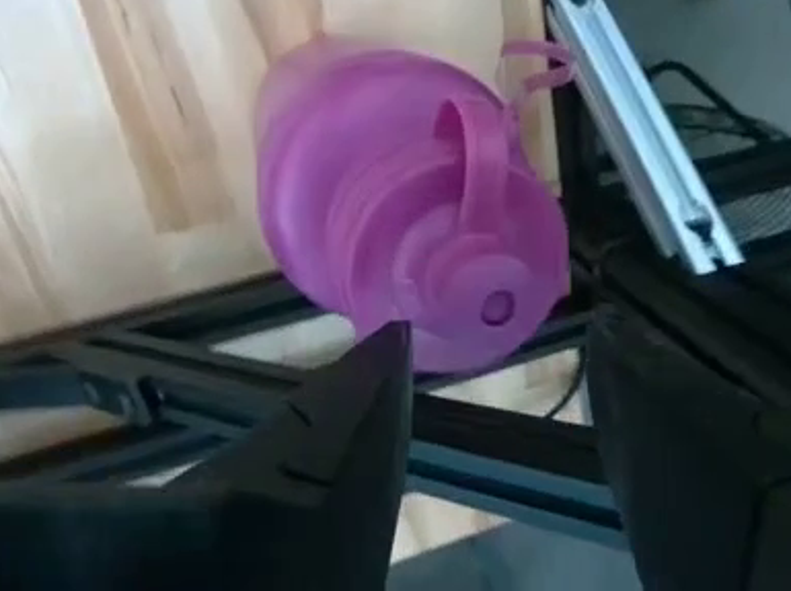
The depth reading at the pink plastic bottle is 13.0 centimeters.
